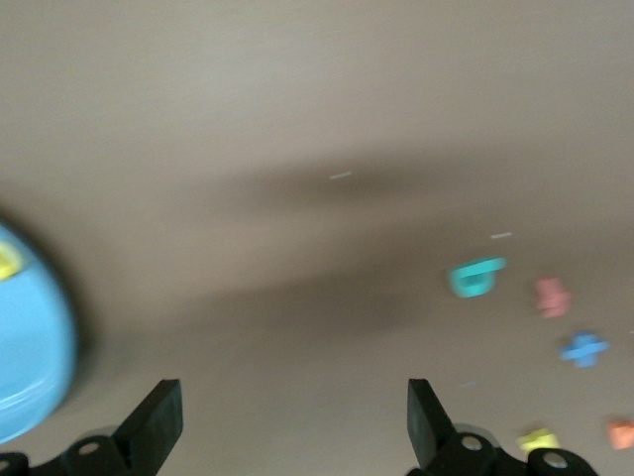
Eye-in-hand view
To grab the blue plate @ 29,346, do I steer left or right? -> left
Give the along-axis distance from the fingertip plane to the blue plate @ 29,346. No need to be exact. -> 0.11 m
